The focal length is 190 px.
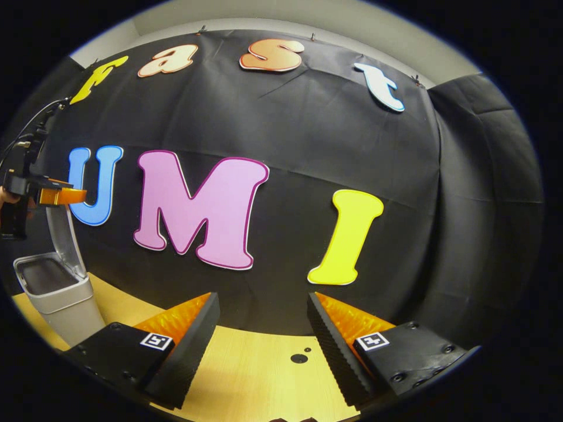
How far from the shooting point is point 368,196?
17.47 inches

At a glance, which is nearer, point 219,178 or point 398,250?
point 219,178

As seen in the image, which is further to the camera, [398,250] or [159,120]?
[398,250]

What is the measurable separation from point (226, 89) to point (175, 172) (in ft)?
0.95

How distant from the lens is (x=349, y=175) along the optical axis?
436 millimetres

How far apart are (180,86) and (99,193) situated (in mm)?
444

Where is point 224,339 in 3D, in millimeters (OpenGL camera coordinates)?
(-161, -455, -438)

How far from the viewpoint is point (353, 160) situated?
1.427 ft

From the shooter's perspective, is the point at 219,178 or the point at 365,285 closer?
the point at 219,178

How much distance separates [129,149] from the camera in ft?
1.20

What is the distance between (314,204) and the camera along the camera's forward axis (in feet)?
1.42

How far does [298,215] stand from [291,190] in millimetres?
69

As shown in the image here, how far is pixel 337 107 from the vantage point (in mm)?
424

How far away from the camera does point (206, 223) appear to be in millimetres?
415

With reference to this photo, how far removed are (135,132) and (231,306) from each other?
0.64m

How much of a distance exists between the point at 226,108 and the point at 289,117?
16.0 centimetres

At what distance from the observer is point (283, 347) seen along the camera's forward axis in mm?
452

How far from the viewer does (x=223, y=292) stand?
457 millimetres

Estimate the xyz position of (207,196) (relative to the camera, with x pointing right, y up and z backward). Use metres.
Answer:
(-0.167, 0.038, -0.404)

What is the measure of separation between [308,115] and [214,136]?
24.0 cm

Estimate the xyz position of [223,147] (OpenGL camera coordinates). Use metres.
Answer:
(-0.130, 0.167, -0.397)
